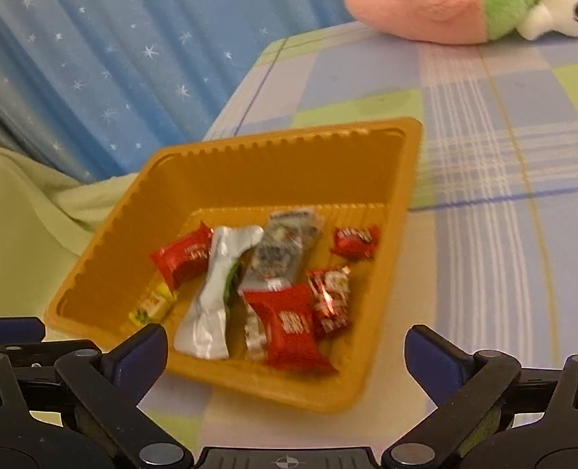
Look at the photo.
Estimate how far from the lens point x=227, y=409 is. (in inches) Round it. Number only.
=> 11
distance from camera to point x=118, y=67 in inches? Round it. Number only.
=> 36
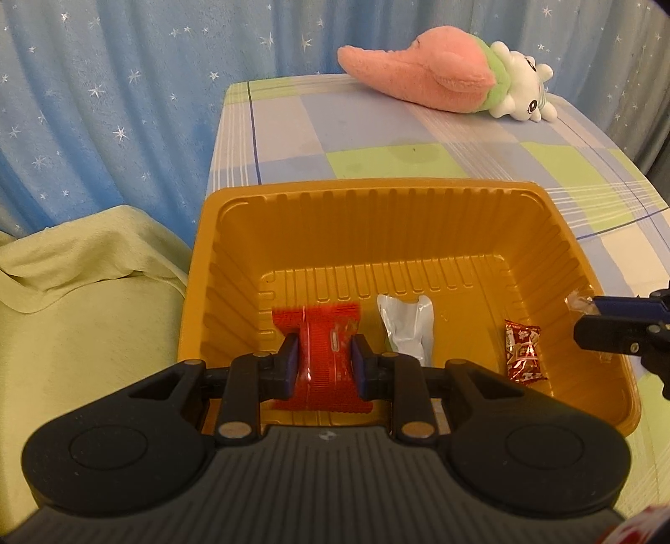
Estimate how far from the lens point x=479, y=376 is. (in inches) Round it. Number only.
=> 3
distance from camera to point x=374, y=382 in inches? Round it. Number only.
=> 4
